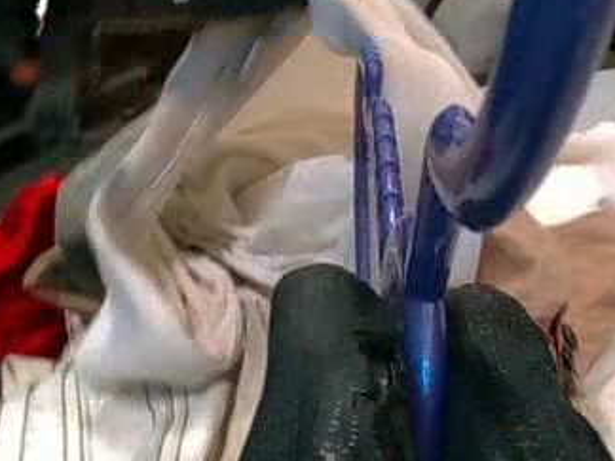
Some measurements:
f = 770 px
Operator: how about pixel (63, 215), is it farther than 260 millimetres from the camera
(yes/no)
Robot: yes
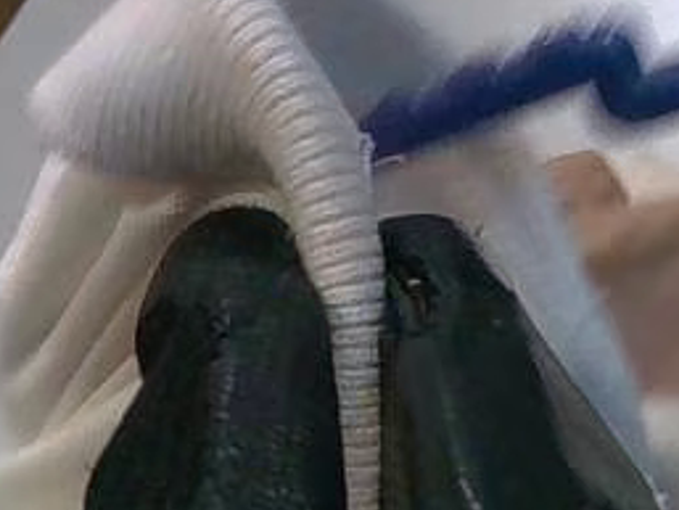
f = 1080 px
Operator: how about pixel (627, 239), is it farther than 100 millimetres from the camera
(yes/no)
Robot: yes
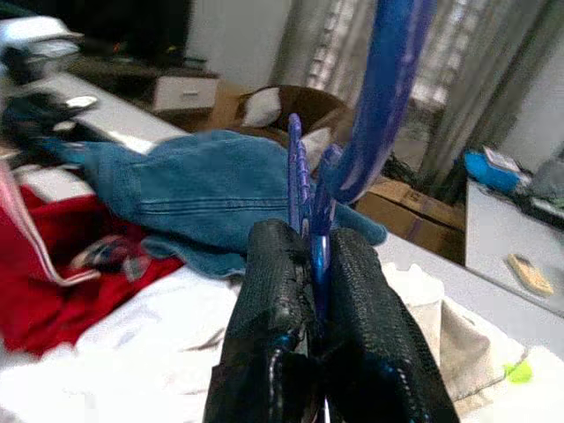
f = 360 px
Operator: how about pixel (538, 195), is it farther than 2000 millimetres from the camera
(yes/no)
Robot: no
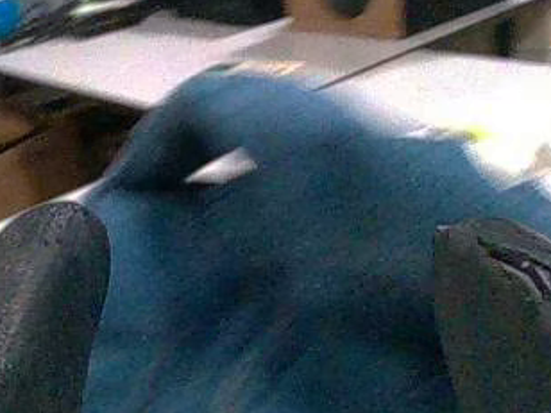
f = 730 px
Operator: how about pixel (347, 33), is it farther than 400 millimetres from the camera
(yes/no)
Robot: yes
